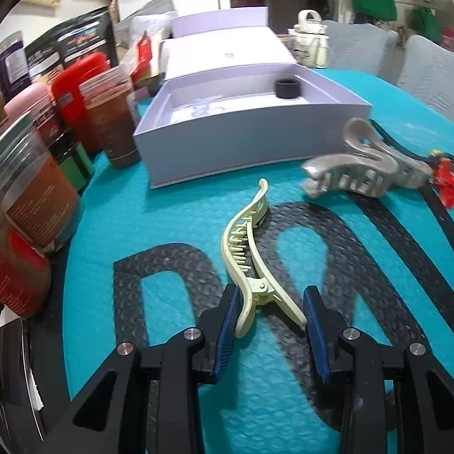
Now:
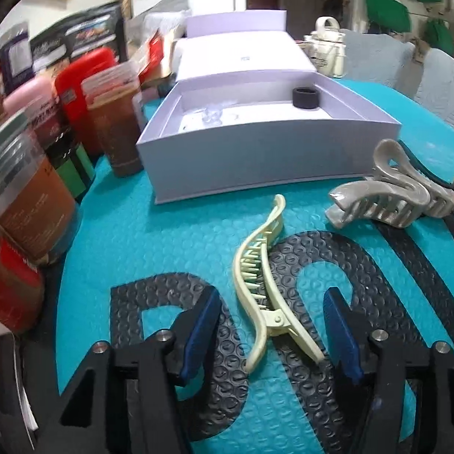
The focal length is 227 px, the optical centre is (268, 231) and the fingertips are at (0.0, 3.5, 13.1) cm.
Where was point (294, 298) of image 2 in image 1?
[274, 258]
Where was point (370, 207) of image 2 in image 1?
[341, 178]
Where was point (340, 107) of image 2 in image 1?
[318, 94]
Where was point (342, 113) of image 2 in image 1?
[319, 99]
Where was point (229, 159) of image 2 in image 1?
[215, 144]
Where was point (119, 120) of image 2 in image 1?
[115, 118]
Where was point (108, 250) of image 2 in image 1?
[109, 232]
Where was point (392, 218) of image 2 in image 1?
[364, 188]
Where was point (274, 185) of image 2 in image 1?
[258, 166]
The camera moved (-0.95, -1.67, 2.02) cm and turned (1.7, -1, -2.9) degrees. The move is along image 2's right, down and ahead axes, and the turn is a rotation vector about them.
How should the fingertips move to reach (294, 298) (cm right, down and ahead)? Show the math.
In image 1: (274, 258)
Lens distortion: too large to triangulate
Estimated depth ≈ 12.5 cm
Right of the camera = (x − centre x) × depth ÷ focal length = (294 − 268) × 12.5 ÷ 227 = 1.4 cm
Down from the camera = (y − centre y) × depth ÷ focal length = (298 − 231) × 12.5 ÷ 227 = 3.7 cm
From the fingertips = (right, down, depth) − fingertips = (1.4, 3.7, 12.5) − (0.0, 3.5, 13.1) = (1.4, 0.2, -0.6) cm
Between the fingers? yes
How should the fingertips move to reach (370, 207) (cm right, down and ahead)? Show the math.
In image 1: (341, 178)
Lens distortion: too large to triangulate
Estimated depth ≈ 14.9 cm
Right of the camera ≈ 7.2 cm
Down from the camera ≈ -1.8 cm
From the fingertips = (right, down, depth) − fingertips = (7.2, -1.8, 14.9) − (0.0, 3.5, 13.1) = (7.2, -5.3, 1.8) cm
Between the fingers? no
